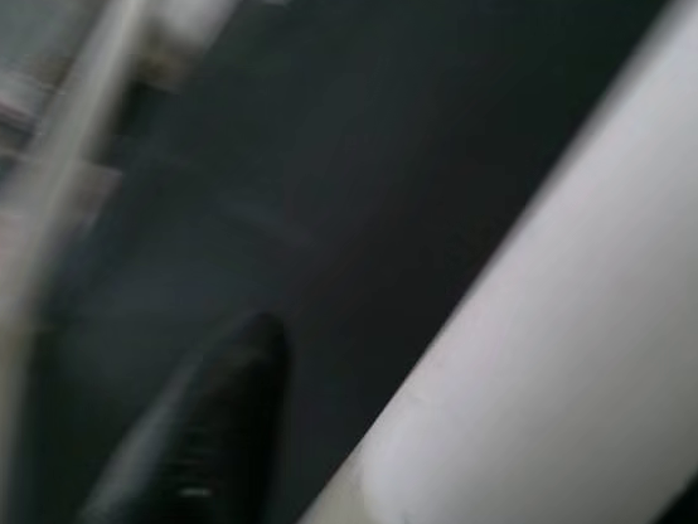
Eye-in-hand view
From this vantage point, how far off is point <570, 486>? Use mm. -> As far as I can tell, point <570, 486> is 64mm from the camera.
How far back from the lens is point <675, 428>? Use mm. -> From the lens, point <675, 428> is about 62mm away.
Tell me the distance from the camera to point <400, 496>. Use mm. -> The distance between the camera and point <400, 496> comes out to 67mm.
